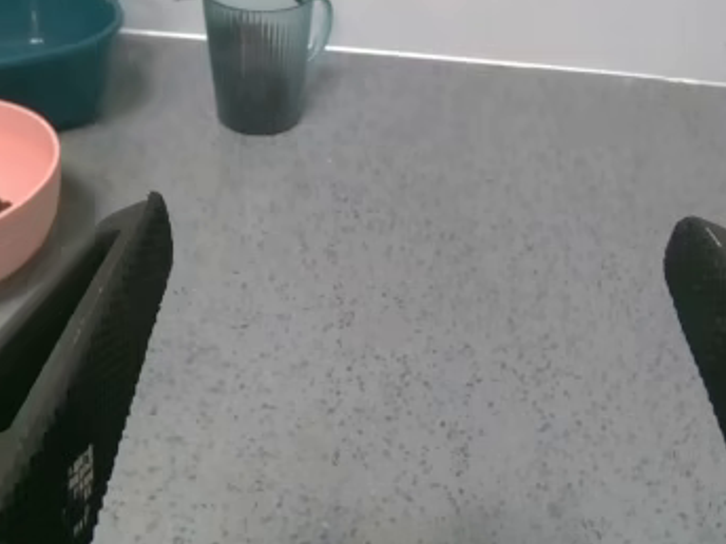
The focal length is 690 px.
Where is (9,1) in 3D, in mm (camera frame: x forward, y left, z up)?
(598, 313, 240)

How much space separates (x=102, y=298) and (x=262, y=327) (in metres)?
0.313

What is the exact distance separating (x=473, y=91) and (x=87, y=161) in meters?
0.354

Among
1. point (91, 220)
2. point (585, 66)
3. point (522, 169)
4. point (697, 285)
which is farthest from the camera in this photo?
point (585, 66)

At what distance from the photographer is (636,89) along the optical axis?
0.688 meters

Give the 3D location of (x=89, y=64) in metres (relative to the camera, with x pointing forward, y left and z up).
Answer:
(0.497, 0.200, 0.152)

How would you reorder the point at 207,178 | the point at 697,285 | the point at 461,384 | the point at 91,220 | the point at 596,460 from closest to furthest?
1. the point at 697,285
2. the point at 596,460
3. the point at 461,384
4. the point at 91,220
5. the point at 207,178

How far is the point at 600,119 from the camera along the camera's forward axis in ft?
2.078

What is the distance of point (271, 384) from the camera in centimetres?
37.4

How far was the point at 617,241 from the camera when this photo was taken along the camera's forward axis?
0.495 meters

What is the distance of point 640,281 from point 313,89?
33.4 centimetres

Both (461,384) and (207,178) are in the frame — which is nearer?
(461,384)

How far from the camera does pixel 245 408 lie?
1.185 feet

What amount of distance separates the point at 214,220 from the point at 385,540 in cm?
25.3

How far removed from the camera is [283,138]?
1.840 ft

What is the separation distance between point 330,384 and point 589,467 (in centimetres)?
14.2

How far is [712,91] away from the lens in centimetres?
70.3

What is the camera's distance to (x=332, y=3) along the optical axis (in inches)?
25.84

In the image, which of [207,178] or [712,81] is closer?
[207,178]

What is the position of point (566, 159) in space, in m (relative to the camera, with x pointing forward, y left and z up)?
(0.575, -0.171, 0.095)

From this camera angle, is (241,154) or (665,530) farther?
(241,154)

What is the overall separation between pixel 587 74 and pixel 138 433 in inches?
22.59

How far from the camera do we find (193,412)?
1.168 feet
